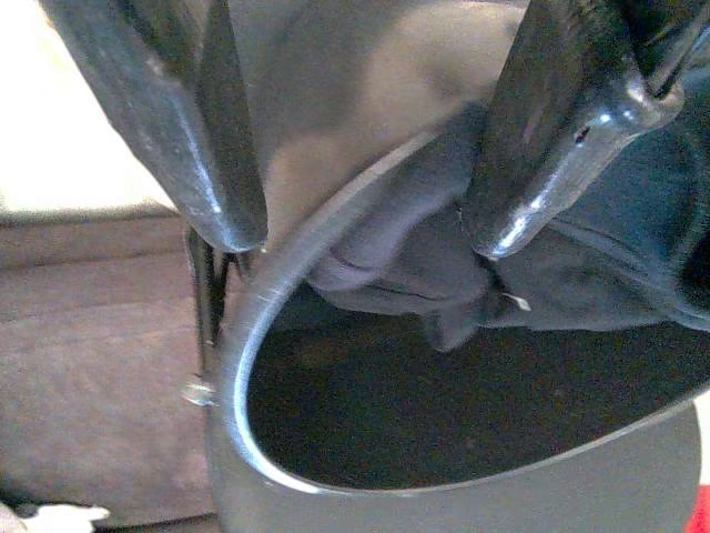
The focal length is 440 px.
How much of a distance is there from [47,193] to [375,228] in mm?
921

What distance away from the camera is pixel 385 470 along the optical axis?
28.4cm

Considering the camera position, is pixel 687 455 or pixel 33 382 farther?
pixel 33 382

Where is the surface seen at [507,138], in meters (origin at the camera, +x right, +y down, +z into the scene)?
(0.027, -0.023, 0.080)

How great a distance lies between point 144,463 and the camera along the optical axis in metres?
0.664

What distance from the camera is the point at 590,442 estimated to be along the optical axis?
1.009 feet

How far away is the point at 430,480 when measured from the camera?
0.296m

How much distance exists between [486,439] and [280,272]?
0.876 feet

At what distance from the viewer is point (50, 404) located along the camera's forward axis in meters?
0.567

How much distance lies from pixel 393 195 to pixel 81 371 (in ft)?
1.969

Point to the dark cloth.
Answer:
(411, 268)

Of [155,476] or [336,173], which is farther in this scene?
[155,476]

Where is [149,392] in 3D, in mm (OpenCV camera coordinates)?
(-270, 165, 587)

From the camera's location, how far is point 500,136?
0.083m

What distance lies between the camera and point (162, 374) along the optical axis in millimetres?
583

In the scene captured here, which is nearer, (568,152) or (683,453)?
(568,152)

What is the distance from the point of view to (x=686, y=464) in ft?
1.234

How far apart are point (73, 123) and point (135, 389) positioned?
0.472 metres
